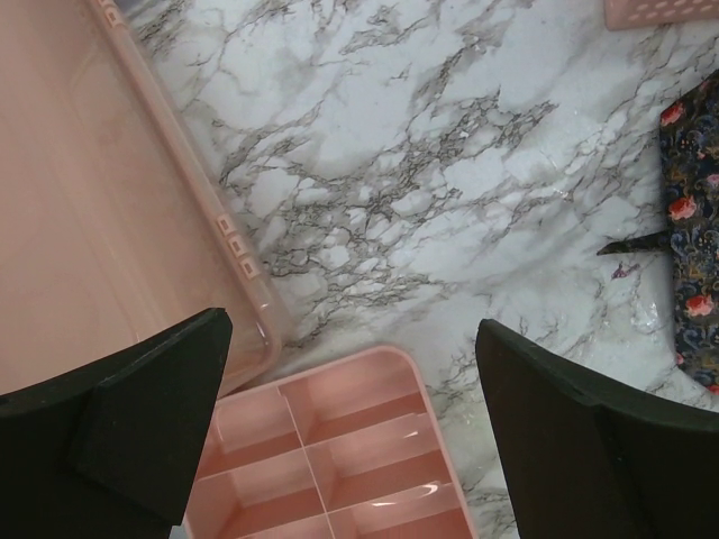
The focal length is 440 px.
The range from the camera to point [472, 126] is 42.9 cm.
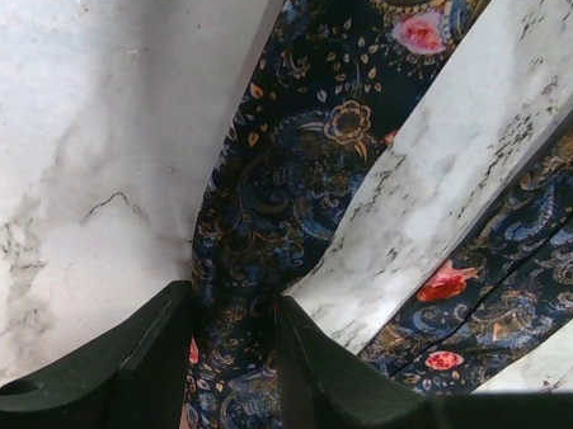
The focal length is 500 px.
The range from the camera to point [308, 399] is 6.8 cm.
